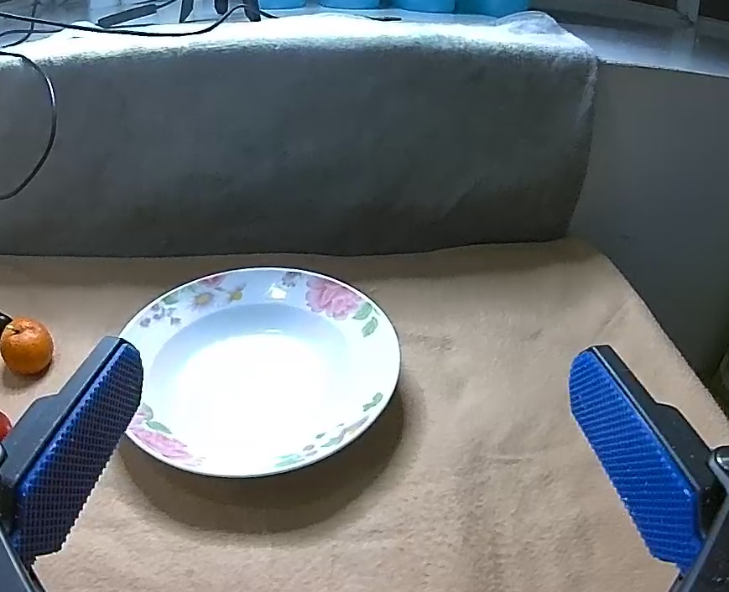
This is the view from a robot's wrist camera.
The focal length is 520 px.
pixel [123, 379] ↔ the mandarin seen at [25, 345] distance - 27.2 centimetres
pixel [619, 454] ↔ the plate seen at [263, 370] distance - 27.0 centimetres
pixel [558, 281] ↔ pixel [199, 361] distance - 28.6 centimetres
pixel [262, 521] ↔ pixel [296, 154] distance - 27.3 centimetres
